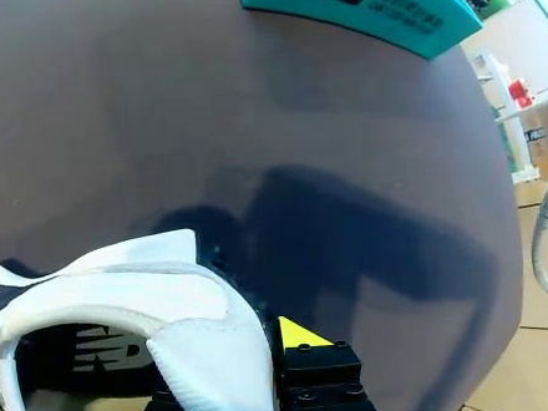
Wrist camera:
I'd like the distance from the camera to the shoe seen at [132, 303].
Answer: Approx. 7.1 cm.
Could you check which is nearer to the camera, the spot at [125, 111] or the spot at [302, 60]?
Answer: The spot at [125, 111].
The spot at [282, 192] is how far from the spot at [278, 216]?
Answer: Approx. 2.0 cm.
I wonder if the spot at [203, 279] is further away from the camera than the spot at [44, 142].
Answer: No.
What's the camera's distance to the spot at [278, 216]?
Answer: Approx. 20.7 cm.
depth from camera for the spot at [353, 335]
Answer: Approx. 21.4 cm.
